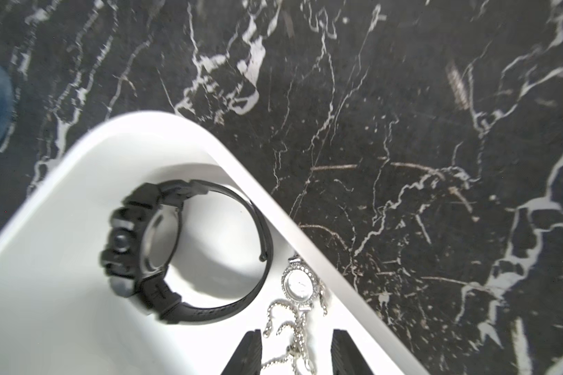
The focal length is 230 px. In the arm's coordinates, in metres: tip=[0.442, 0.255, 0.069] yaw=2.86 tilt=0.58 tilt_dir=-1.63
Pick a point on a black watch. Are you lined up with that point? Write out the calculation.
Black watch: at (135, 259)
Spot straight below the gripper: (310, 306)
Offset right in the picture ≈ -0.081 m
Offset up in the picture ≈ 0.029 m
Picture right, in the arm's axes = (cos(yaw), sin(yaw)) = (cos(2.86), sin(2.86)) = (-0.961, 0.278)
Picture up, in the arm's axes = (-sin(yaw), cos(yaw)) = (-0.278, -0.961)
Move = offset right × picture right + offset up × picture up = -0.081 × (-0.961, 0.278) + 0.029 × (-0.278, -0.961) = (0.070, -0.050) m
Target = tip + move = (0.442, 0.255) + (0.070, -0.050) = (0.512, 0.205) m
Distance to move = √(0.070² + (-0.050)²) = 0.086 m
Lined up (within 0.02 m)? 0.086 ≥ 0.02, so no
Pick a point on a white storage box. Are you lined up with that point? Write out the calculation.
White storage box: at (73, 353)
Spot straight below the gripper: (310, 306)
Offset right in the picture ≈ -0.145 m
Offset up in the picture ≈ -0.028 m
Picture right, in the arm's axes = (cos(yaw), sin(yaw)) = (cos(2.86), sin(2.86)) = (-0.961, 0.278)
Picture up, in the arm's axes = (-sin(yaw), cos(yaw)) = (-0.278, -0.961)
Move = offset right × picture right + offset up × picture up = -0.145 × (-0.961, 0.278) + (-0.028) × (-0.278, -0.961) = (0.147, -0.013) m
Target = tip + move = (0.442, 0.255) + (0.147, -0.013) = (0.589, 0.242) m
Distance to move = √(0.147² + (-0.013)²) = 0.148 m
Lined up (within 0.02 m)? 0.148 ≥ 0.02, so no
